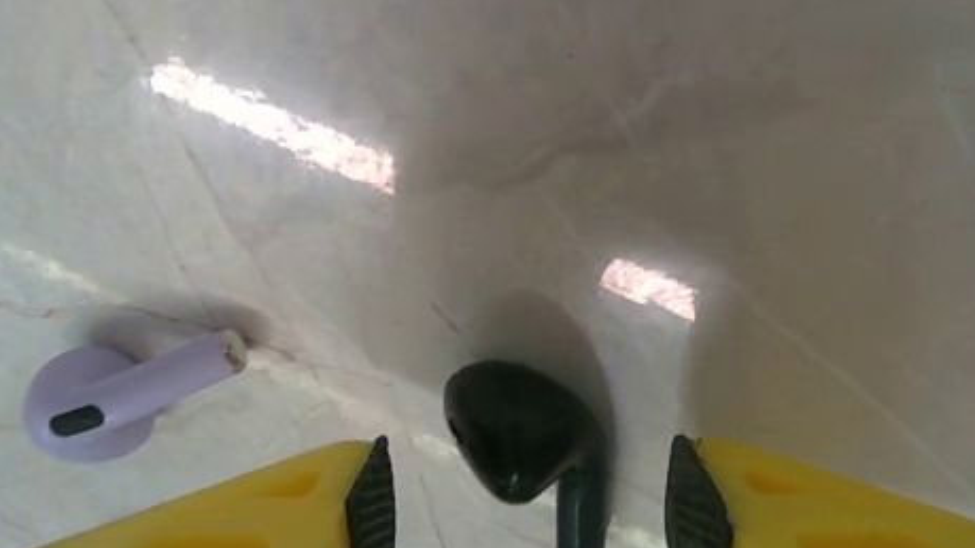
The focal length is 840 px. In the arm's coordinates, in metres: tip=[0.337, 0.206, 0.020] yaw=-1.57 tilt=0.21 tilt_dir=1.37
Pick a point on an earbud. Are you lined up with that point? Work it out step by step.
Earbud: at (527, 436)
Spot straight below the gripper: (527, 483)
Offset right in the picture ~ 0.000 m
Offset up in the picture ~ 0.007 m
Picture right, in the arm's axes = (cos(yaw), sin(yaw)) = (cos(-1.57), sin(-1.57)) = (0.001, -1.000)
Picture up, in the arm's axes = (-sin(yaw), cos(yaw)) = (1.000, 0.001)
Move = offset right * picture right + offset up * picture up = 0.000 * (0.001, -1.000) + 0.007 * (1.000, 0.001) = (0.007, 0.000) m
Target = tip + move = (0.337, 0.206) + (0.007, 0.000) = (0.344, 0.206) m
Length of the move = sqrt(0.007**2 + 0.000**2) = 0.007 m
Lined up (within 0.02 m)? 0.007 < 0.02, so yes
